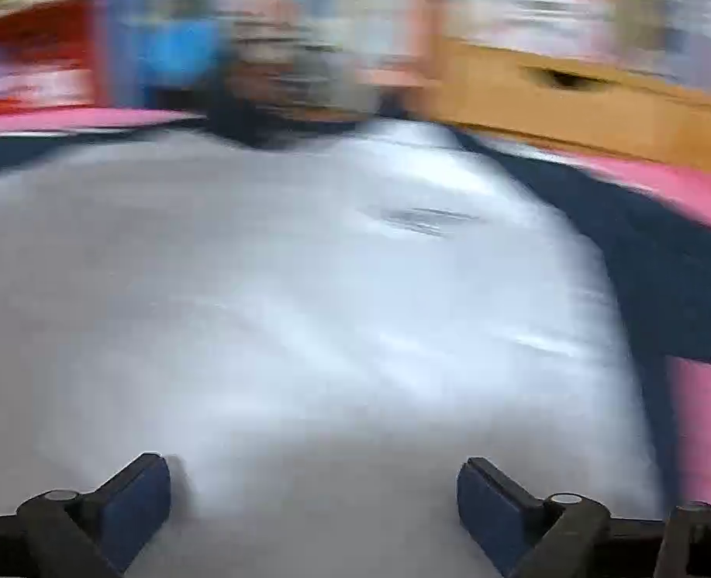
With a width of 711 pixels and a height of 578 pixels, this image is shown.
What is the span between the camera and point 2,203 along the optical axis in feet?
0.96

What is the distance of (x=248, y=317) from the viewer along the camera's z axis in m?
0.21

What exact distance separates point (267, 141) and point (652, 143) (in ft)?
1.21

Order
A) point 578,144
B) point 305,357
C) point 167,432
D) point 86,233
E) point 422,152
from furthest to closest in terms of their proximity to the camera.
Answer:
point 578,144
point 422,152
point 86,233
point 305,357
point 167,432

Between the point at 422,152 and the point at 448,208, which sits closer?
the point at 448,208

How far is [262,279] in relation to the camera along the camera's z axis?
0.24m

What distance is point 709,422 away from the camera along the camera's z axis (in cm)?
20.7

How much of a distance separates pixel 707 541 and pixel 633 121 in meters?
0.53

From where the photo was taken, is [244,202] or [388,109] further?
[388,109]

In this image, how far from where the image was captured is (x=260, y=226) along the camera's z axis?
28.0 centimetres

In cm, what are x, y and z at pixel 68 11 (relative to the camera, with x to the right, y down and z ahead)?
(-30.1, -30.7, 52.6)

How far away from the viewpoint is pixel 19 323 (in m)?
0.20

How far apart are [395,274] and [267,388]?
0.09 meters

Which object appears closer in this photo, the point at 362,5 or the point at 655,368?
the point at 655,368

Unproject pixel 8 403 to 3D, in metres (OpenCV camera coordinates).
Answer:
(-0.110, 0.035, 0.161)

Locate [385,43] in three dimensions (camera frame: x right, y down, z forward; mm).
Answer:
(33, -249, 559)

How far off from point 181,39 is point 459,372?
475 mm

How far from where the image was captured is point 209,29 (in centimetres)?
53.3

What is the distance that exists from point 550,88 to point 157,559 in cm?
51.9

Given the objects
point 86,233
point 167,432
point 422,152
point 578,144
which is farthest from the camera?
point 578,144

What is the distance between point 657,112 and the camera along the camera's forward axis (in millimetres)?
498

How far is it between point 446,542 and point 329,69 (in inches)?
20.64

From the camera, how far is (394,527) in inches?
5.50
